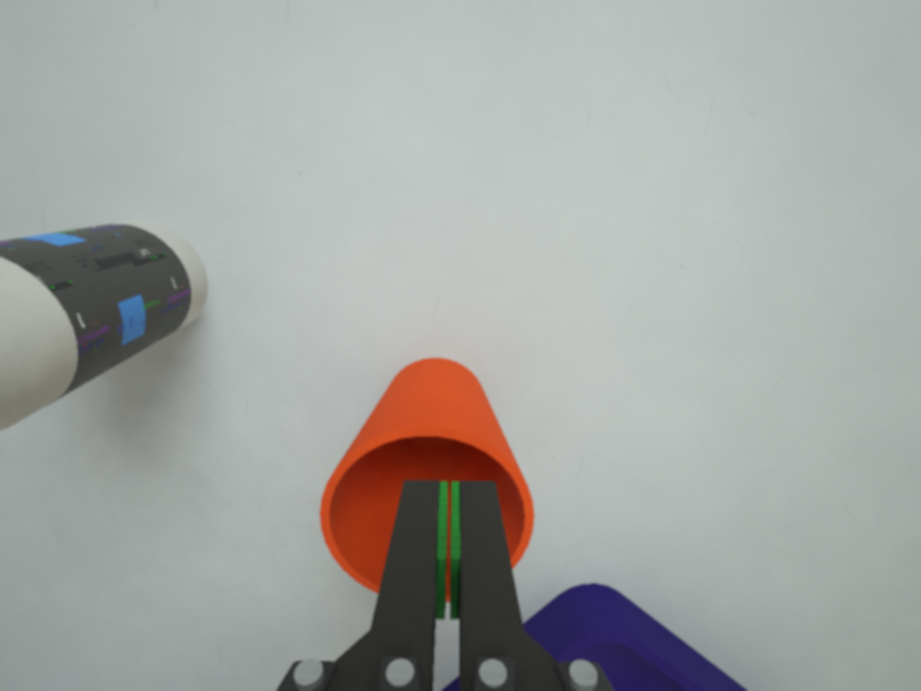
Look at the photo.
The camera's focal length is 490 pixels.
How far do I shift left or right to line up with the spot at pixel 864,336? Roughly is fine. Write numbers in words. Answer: right by one hundred ninety-two millimetres
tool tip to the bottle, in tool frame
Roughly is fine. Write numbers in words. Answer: left by one hundred six millimetres, then up by fifty-one millimetres, then forward by twenty-nine millimetres
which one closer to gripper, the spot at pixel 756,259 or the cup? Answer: the cup
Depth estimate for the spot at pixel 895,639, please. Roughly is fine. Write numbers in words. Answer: two hundred ninety-five millimetres
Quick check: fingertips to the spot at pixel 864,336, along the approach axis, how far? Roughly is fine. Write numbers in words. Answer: one hundred one millimetres
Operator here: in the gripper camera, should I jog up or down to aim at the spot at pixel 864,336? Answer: up
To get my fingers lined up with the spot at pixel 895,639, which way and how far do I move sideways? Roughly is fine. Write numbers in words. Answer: right by two hundred sixty-four millimetres
